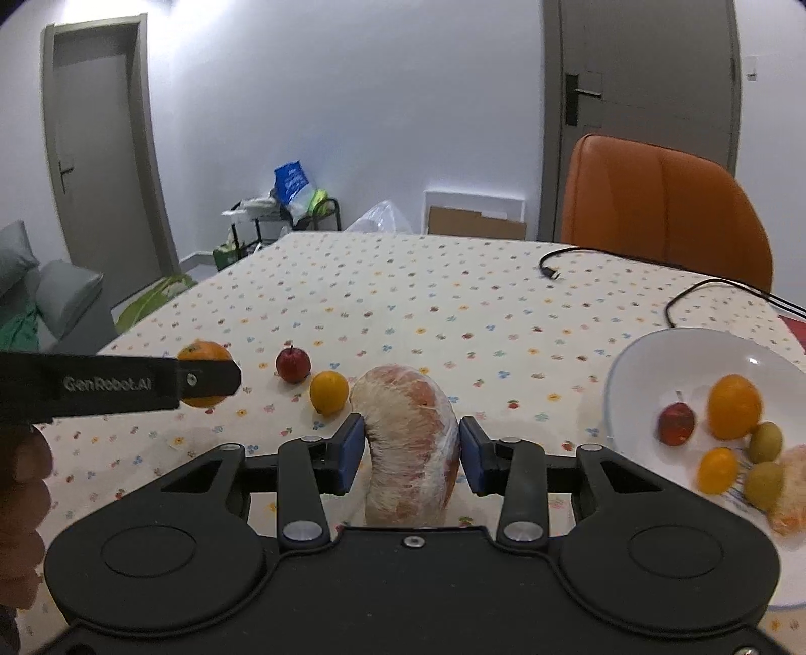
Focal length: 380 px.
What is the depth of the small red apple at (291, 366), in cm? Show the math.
Real span: about 2.5 cm
Opposite edges: (280, 378), (306, 352)
Apparent span = sqrt((306 - 280)^2 + (378 - 352)^2) = 37 px
Depth = focal length * real span / apparent span = 380 * 2.5 / 37 = 25.7 cm
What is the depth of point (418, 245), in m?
0.463
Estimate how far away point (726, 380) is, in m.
0.169
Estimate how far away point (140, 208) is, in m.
2.055
